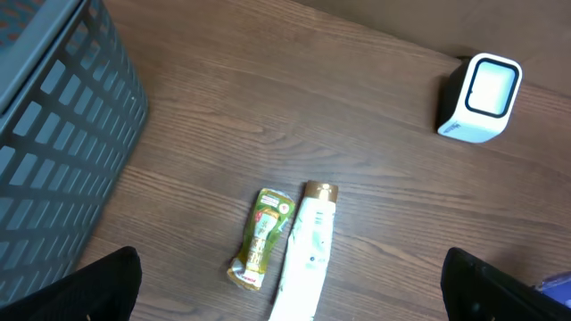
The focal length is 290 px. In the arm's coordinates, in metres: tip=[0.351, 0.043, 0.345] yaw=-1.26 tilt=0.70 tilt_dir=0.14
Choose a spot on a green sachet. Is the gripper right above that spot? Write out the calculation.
Green sachet: pixel (260, 235)
Where the gripper would land: (254, 239)
Offset right in the image: about 0.008 m
Offset up in the image: about 0.005 m
Image right, in the arm's axes = (cos(yaw), sin(yaw)) = (cos(-1.26), sin(-1.26)) = (0.306, -0.952)
Image up, in the arm's axes = (-sin(yaw), cos(yaw)) = (0.952, 0.306)
Move = offset right * image right + offset up * image up = 0.008 * (0.306, -0.952) + 0.005 * (0.952, 0.306) = (0.007, -0.006) m
New position = tip + move = (0.351, 0.043) + (0.007, -0.006) = (0.358, 0.037) m
Length of the move = sqrt(0.007^2 + (-0.006)^2) = 0.009 m
Lined up (within 0.02 m)? 0.009 < 0.02, so yes
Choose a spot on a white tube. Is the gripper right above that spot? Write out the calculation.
White tube: pixel (305, 250)
Where the gripper would land: (254, 239)
Offset right in the image: about 0.072 m
Offset up in the image: about -0.015 m
Image right, in the arm's axes = (cos(yaw), sin(yaw)) = (cos(-1.26), sin(-1.26)) = (0.306, -0.952)
Image up, in the arm's axes = (-sin(yaw), cos(yaw)) = (0.952, 0.306)
Move = offset right * image right + offset up * image up = 0.072 * (0.306, -0.952) + (-0.015) * (0.952, 0.306) = (0.008, -0.073) m
New position = tip + move = (0.351, 0.043) + (0.008, -0.073) = (0.359, -0.030) m
Length of the move = sqrt(0.008^2 + (-0.073)^2) = 0.073 m
Lined up (within 0.02 m)? 0.073 >= 0.02, so no
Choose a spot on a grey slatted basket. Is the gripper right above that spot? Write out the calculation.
Grey slatted basket: pixel (53, 134)
Where the gripper would land: (254, 239)
Offset right in the image: about -0.176 m
Offset up in the image: about 0.088 m
Image right, in the arm's axes = (cos(yaw), sin(yaw)) = (cos(-1.26), sin(-1.26)) = (0.306, -0.952)
Image up, in the arm's axes = (-sin(yaw), cos(yaw)) = (0.952, 0.306)
Move = offset right * image right + offset up * image up = -0.176 * (0.306, -0.952) + 0.088 * (0.952, 0.306) = (0.030, 0.194) m
New position = tip + move = (0.351, 0.043) + (0.030, 0.194) = (0.381, 0.237) m
Length of the move = sqrt(0.030^2 + 0.194^2) = 0.196 m
Lined up (within 0.02 m)? 0.196 >= 0.02, so no
